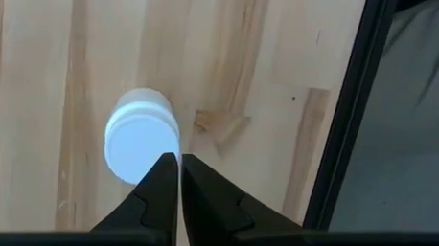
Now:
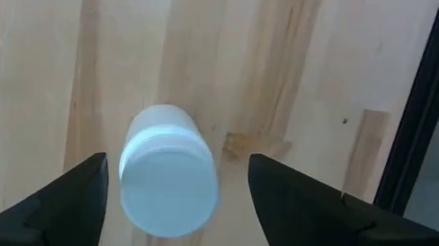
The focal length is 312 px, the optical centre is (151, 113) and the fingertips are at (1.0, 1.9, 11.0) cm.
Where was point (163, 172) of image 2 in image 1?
[138, 134]
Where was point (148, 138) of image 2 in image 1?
[127, 110]
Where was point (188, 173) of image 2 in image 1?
[156, 135]
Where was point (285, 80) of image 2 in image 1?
[243, 66]
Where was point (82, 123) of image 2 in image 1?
[76, 104]
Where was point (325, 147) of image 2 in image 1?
[278, 121]
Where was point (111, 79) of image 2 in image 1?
[99, 68]
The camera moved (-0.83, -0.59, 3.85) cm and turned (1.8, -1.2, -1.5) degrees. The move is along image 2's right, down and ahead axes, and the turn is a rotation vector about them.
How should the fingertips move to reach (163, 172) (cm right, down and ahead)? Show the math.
Same point in image 1: (138, 134)
Lens distortion: small
Without the rotation = (138, 134) rotated by (-1.8, 1.2, 1.5) degrees = (144, 144)
Parallax in y = 144 − 172 = -28 px
Pixels from centre = 144 − 113 = 31 px
Depth = (focal length × move down − pixels from centre × move ahead) / parallax = (312 × (-0.59) − 31 × 3.85) / (-28) = (-184.08 − 119.35) / (-28) = -303.43 / (-28) = 10.8 cm
Right of the camera = (x − centre x) × depth / focal length = (163 − 151) × 10.8 / 312 = 0.4 cm
Down from the camera = (y − centre y) × depth / focal length = (172 − 113) × 10.8 / 312 = 2.0 cm
Offset = (right, down, depth) − fingertips = (0.4, 2.0, 10.8) − (1.0, 1.9, 11.0) = (-0.6, 0.1, -0.2) cm
Would closing now pinch that exact spot? yes
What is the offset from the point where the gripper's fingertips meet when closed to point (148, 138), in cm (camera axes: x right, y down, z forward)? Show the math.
Same point in image 1: (127, 110)
Lens distortion: small
Without the rotation = (127, 110) rotated by (-1.8, 1.2, 1.5) degrees = (134, 119)
Parallax in y = 119 − 138 = -19 px
Pixels from centre = 119 − 113 = 6 px
Depth = (focal length × move down − pixels from centre × move ahead) / parallax = (312 × (-0.59) − 6 × 3.85) / (-19) = (-184.08 − 23.1) / (-19) = -207.18 / (-19) = 10.9 cm
Right of the camera = (x − centre x) × depth / focal length = (148 − 151) × 10.9 / 312 = -0.1 cm
Down from the camera = (y − centre y) × depth / focal length = (138 − 113) × 10.9 / 312 = 0.9 cm
Offset = (right, down, depth) − fingertips = (-0.1, 0.9, 10.9) − (1.0, 1.9, 11.0) = (-1.1, -1.0, -0.1) cm
Would closing now pinch that exact spot? yes
